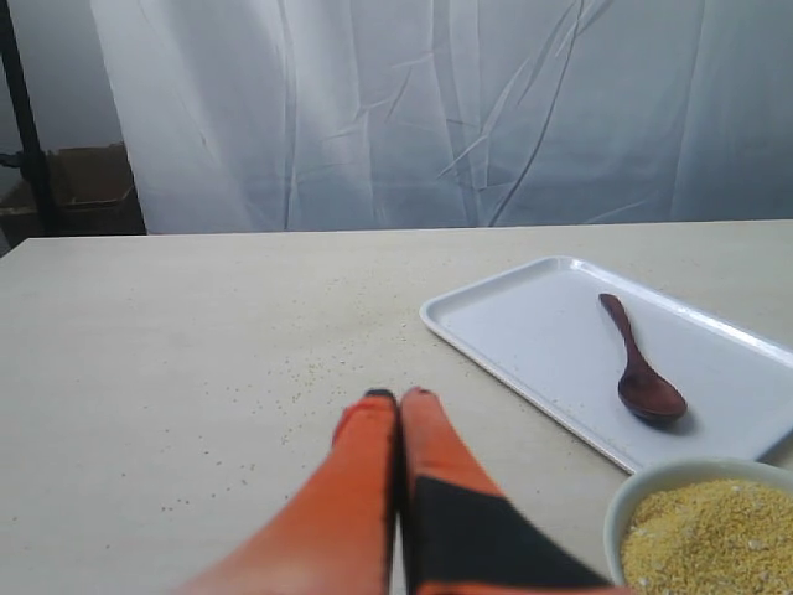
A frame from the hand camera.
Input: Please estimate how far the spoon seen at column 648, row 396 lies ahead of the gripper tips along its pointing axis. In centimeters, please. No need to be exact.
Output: 26 centimeters
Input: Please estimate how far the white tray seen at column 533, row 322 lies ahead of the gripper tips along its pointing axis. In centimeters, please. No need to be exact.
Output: 38 centimeters
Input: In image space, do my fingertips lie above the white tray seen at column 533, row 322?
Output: no
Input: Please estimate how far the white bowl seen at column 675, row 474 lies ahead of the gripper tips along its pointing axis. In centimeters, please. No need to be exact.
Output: 17 centimeters
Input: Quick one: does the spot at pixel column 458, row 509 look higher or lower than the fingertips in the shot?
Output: lower
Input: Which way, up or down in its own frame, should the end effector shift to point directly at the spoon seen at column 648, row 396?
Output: down
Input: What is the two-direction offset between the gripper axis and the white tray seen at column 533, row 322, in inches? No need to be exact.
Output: right by 5 inches, down by 6 inches
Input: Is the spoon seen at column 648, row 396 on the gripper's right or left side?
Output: right
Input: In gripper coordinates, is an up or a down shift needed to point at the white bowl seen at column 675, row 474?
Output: down
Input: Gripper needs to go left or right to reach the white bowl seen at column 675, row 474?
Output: right
